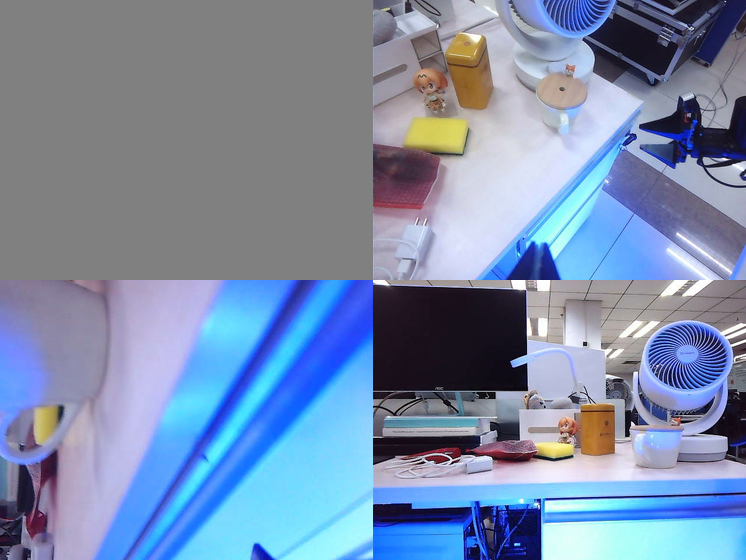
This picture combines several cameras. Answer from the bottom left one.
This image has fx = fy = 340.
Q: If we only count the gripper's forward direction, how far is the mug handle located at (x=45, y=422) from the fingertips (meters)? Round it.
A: 0.30
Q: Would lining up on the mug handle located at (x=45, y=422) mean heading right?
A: no
